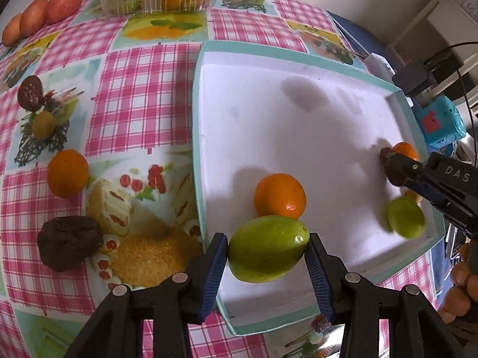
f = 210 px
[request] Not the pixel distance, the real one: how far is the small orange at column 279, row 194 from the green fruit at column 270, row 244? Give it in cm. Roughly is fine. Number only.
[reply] 4
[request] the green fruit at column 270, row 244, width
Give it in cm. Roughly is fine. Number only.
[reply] 4
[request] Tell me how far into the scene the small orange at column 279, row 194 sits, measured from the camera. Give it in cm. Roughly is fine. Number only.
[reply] 13
